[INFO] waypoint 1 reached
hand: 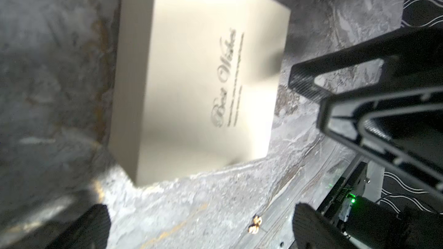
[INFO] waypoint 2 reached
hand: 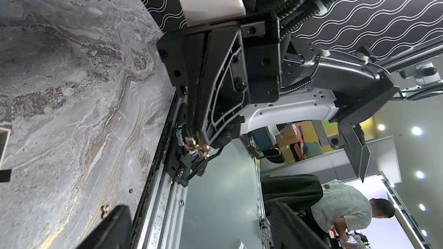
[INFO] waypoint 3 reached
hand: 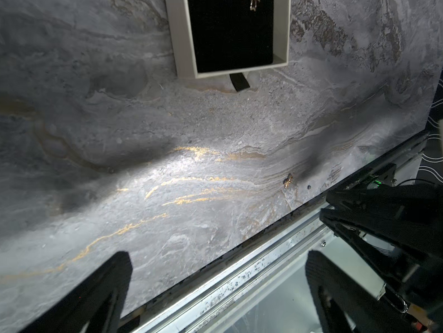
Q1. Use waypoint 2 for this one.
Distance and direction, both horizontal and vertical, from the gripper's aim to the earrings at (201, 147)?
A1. 0.0 in to the left, 0.2 in up

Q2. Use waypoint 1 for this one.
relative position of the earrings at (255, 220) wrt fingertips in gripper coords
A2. 2.0 in to the right, 3.8 in down, 2.5 in forward

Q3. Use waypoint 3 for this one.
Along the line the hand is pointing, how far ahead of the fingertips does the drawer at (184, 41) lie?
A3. 2.2 in

